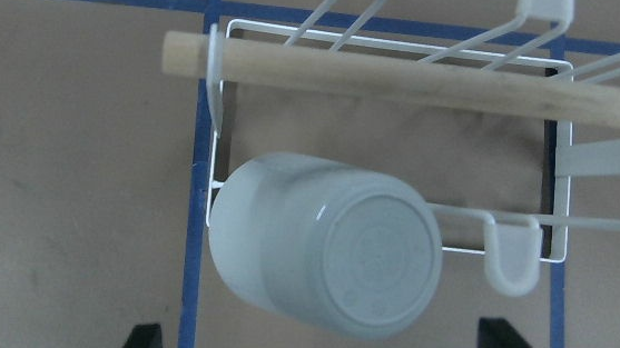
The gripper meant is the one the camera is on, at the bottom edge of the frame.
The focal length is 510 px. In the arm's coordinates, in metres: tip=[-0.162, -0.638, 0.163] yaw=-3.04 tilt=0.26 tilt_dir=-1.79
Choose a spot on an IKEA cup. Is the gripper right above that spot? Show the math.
IKEA cup: pixel (326, 246)
Where the gripper would land: (311, 326)
Gap right in the picture: about 0.005 m
Gap up in the picture: about 0.028 m
Picture right, in the arm's axes = (cos(yaw), sin(yaw)) = (cos(-3.04), sin(-3.04)) = (-0.995, -0.101)
Picture up, in the arm's axes = (-sin(yaw), cos(yaw)) = (0.101, -0.995)
Move = gap right * picture right + gap up * picture up = 0.005 * (-0.995, -0.101) + 0.028 * (0.101, -0.995) = (-0.002, -0.028) m
New position = tip + move = (-0.162, -0.638) + (-0.002, -0.028) = (-0.164, -0.666) m
Distance to move = sqrt((-0.002)^2 + (-0.028)^2) = 0.028 m
Lined up (within 0.02 m)? 0.028 >= 0.02, so no
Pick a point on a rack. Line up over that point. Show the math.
Rack: pixel (385, 45)
Where the gripper would land: (311, 326)
Gap right in the picture: about 0.073 m
Gap up in the picture: about 0.149 m
Picture right, in the arm's axes = (cos(yaw), sin(yaw)) = (cos(-3.04), sin(-3.04)) = (-0.995, -0.101)
Picture up, in the arm's axes = (-sin(yaw), cos(yaw)) = (0.101, -0.995)
Move = gap right * picture right + gap up * picture up = 0.073 * (-0.995, -0.101) + 0.149 * (0.101, -0.995) = (-0.058, -0.156) m
New position = tip + move = (-0.162, -0.638) + (-0.058, -0.156) = (-0.220, -0.794) m
Distance to move = sqrt((-0.058)^2 + (-0.156)^2) = 0.166 m
Lined up before the move (within 0.02 m)? 0.166 >= 0.02, so no
